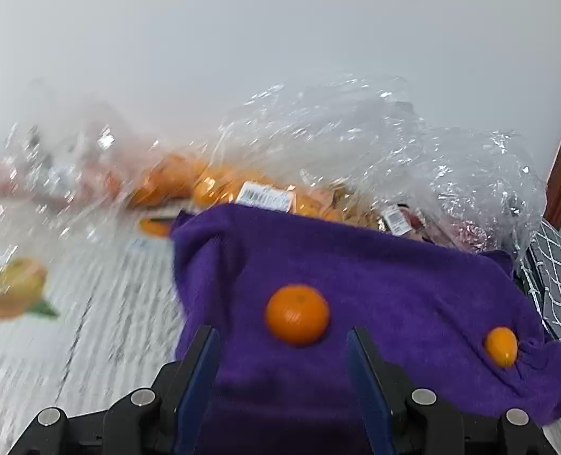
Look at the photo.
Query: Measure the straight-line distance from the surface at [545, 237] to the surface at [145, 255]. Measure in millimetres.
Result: 558 mm.
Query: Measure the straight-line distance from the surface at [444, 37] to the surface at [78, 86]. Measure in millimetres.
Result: 533 mm.
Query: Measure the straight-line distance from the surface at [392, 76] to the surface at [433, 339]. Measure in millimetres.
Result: 362 mm.
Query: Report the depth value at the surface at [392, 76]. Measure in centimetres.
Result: 42.2 cm.
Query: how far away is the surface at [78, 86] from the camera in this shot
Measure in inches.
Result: 13.8 in.
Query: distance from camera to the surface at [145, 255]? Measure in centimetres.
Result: 26.3 cm.
